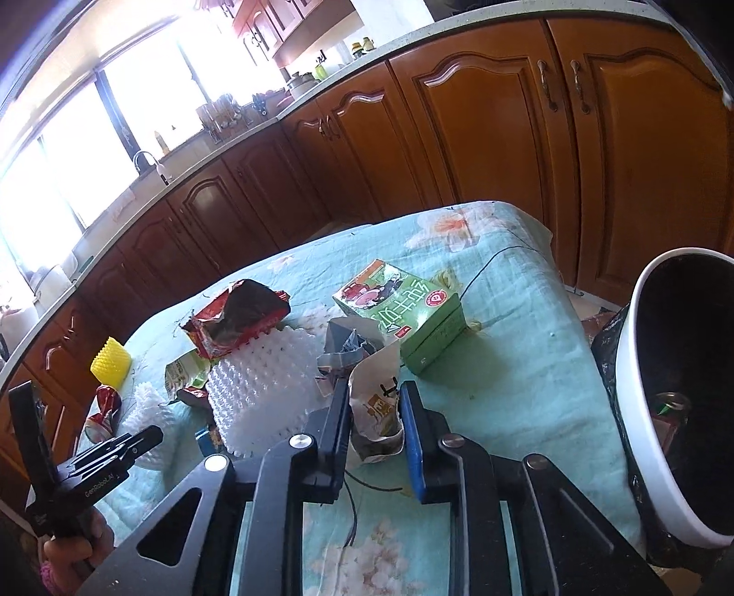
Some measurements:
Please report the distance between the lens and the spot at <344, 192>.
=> The range from the camera to the spot at <344, 192> is 126.9 centimetres.
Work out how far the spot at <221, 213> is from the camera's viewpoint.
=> Measured from the camera, the spot at <221, 213> is 124.4 centimetres away.
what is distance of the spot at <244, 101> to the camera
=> From the viewpoint of this photo, the spot at <244, 101> is 131.3 centimetres away.
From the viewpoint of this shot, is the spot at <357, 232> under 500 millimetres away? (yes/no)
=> Yes.
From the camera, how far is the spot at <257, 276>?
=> The depth of the spot at <257, 276> is 38.1 centimetres.
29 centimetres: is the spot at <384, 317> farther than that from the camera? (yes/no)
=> No.
